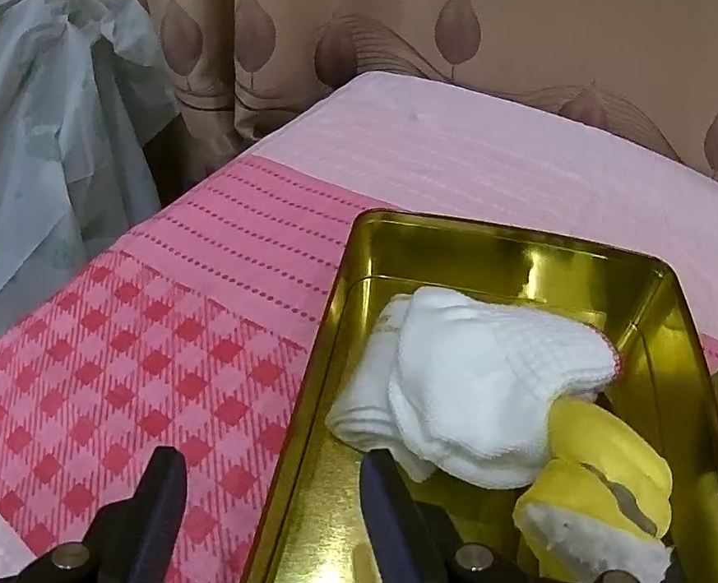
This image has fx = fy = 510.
### depth from camera for the point at <116, 201>
704 millimetres.

### How far do you reckon the point at <386, 364> is from the point at <116, 201>?
656 millimetres.

### What's the camera's distance to the point at <652, 80>?
379 millimetres.

### Pick the nearer of the point at <161, 155> and the point at <386, 364>.
The point at <386, 364>.

### What distance separates the point at <121, 64> from the camera?
648 millimetres.

### Tell me how far into the scene the point at <319, 467> sits, measured from the camera.
204 millimetres.

### distance from camera to the point at <210, 127>?
550 millimetres.

